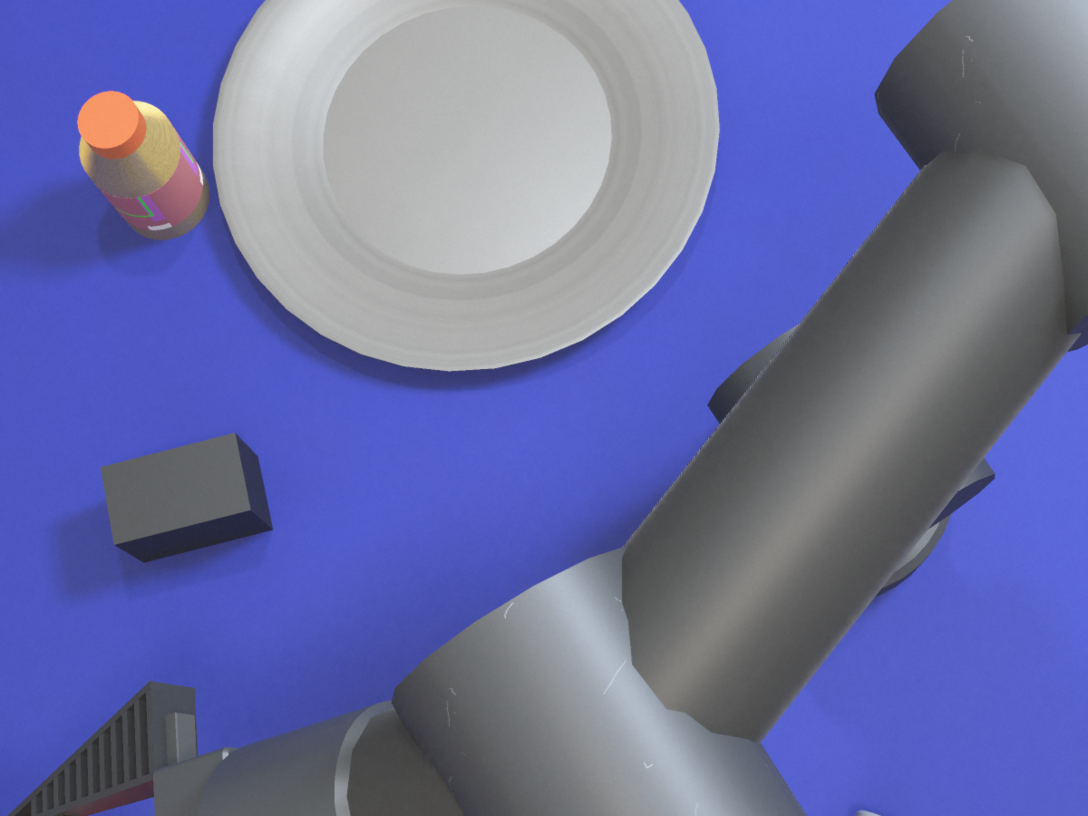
A gripper closing on the block needs an opening of about 7.7 cm.
For the bottle, the width is 4.7 cm.
